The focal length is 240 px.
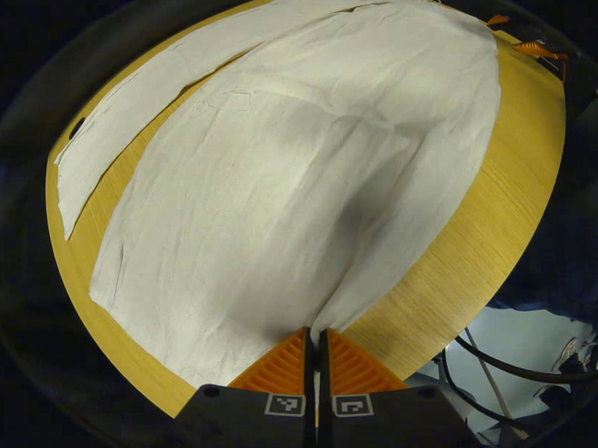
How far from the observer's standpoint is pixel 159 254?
6.75 inches

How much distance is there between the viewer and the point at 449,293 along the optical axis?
0.129 m

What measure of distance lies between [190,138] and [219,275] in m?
0.138

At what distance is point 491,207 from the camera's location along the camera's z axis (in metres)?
0.129

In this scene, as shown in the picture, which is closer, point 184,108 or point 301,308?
point 301,308

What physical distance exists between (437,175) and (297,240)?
10.8cm

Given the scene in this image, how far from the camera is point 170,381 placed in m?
0.161

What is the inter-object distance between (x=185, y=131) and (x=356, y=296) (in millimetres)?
216

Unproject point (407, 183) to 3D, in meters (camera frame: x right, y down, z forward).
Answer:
(0.071, -0.032, 0.140)

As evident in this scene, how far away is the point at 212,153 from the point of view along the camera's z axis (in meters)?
0.175

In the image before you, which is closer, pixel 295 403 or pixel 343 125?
pixel 295 403

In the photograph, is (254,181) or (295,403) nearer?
(295,403)

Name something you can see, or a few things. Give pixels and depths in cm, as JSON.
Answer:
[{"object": "wooden table", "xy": [472, 240], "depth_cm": 13.0}, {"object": "trousers", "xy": [290, 189], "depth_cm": 15.7}]

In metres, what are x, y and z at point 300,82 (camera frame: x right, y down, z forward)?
(-0.002, -0.145, 0.174)

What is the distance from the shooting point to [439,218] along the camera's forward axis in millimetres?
137

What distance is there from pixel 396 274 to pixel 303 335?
7.5 cm

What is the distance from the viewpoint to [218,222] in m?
0.164

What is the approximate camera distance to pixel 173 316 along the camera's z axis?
0.163 metres
